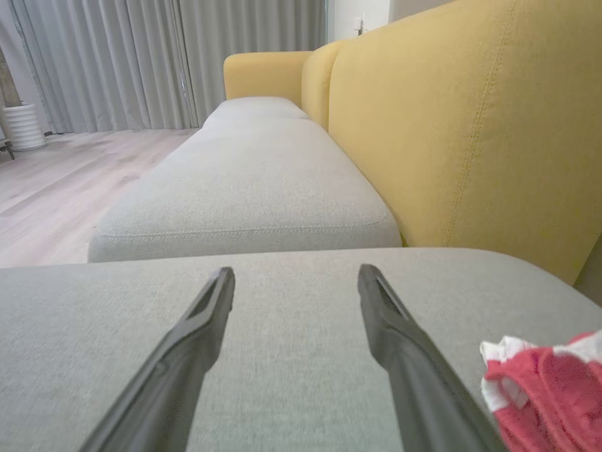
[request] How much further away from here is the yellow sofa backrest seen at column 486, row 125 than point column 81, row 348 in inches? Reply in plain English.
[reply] The yellow sofa backrest seen at column 486, row 125 is more remote from the camera than point column 81, row 348 by 8.5 inches.
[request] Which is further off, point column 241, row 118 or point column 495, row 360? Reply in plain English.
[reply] In terms of distance to the camera, between point column 241, row 118 and point column 495, row 360 the larger belongs to point column 241, row 118.
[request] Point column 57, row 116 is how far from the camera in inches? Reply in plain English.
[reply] The camera is separated from point column 57, row 116 by 128.5 inches.
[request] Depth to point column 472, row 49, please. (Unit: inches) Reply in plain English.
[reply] Relative to the camera, point column 472, row 49 sits at a depth of 17.1 inches.
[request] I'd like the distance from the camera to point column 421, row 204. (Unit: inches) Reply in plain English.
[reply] The distance between the lens and point column 421, row 204 is 21.8 inches.
